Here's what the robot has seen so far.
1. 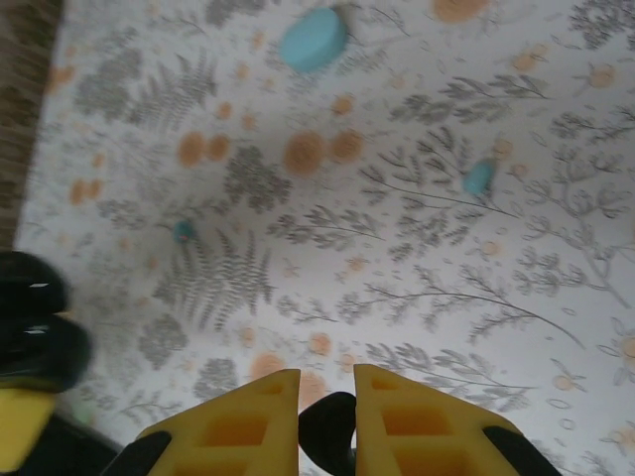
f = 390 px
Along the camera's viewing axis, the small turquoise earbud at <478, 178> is 25 centimeters out.
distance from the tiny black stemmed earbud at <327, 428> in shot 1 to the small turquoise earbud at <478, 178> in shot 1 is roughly 21 centimeters
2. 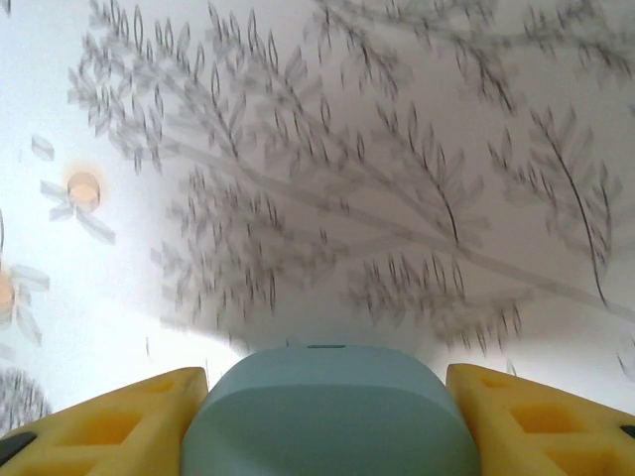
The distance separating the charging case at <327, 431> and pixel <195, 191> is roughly 6 centimeters.
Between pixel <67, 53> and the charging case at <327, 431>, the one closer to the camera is the charging case at <327, 431>.
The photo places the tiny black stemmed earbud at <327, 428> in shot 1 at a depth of 9 centimeters.
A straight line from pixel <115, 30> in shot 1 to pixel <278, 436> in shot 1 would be 63 centimeters long.
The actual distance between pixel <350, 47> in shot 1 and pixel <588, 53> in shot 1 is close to 18 centimeters.
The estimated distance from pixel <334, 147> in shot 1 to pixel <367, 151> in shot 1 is 3 centimeters.
